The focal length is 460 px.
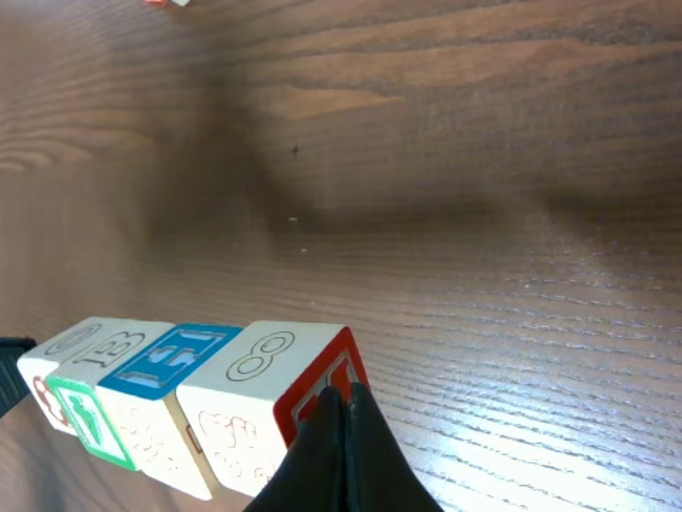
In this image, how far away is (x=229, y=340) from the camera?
11.6 centimetres

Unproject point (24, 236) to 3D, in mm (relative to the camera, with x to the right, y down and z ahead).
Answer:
(-299, -18, 427)

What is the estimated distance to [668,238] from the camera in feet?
0.474

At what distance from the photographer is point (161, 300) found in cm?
29.6

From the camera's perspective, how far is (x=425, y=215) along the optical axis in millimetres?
192

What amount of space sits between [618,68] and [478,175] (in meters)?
0.057

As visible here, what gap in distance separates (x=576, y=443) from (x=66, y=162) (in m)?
0.411

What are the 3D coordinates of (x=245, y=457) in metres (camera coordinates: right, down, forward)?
(-0.021, 0.044, 0.100)

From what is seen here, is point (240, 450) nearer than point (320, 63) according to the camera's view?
Yes

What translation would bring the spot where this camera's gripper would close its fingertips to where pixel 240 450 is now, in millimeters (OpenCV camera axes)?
(-20, 8, 5)

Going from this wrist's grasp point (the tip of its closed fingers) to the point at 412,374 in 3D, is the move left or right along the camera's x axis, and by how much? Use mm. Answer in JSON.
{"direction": "right", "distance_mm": 32}

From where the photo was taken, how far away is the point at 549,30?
16.7 cm

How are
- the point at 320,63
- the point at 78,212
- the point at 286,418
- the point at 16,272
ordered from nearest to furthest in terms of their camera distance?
the point at 286,418
the point at 320,63
the point at 78,212
the point at 16,272

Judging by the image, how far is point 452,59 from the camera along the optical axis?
0.615 feet

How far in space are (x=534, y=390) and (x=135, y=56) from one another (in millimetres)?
332

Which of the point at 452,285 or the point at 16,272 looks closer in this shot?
the point at 452,285

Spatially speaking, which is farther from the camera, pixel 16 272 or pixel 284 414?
pixel 16 272

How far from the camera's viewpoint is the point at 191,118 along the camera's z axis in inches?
11.28

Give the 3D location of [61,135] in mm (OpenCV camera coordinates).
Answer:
(-241, -104, 391)

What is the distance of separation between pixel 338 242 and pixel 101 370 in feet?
0.394

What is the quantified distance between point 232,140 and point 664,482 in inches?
9.58

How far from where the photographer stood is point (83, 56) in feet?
1.227

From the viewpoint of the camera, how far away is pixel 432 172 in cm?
19.1

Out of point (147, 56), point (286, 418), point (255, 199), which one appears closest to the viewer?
point (286, 418)

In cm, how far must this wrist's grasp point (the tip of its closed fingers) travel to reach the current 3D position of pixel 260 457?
1.7

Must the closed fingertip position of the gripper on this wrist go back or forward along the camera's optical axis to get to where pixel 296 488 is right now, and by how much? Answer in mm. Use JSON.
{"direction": "back", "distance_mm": 38}

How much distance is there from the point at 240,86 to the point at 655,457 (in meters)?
0.251
